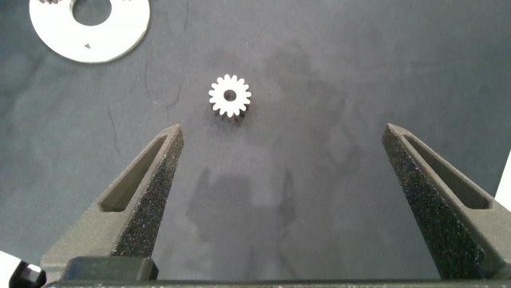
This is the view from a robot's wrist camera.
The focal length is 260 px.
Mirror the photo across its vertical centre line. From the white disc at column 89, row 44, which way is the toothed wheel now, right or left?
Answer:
left
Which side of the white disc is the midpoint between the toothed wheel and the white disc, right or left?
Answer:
right
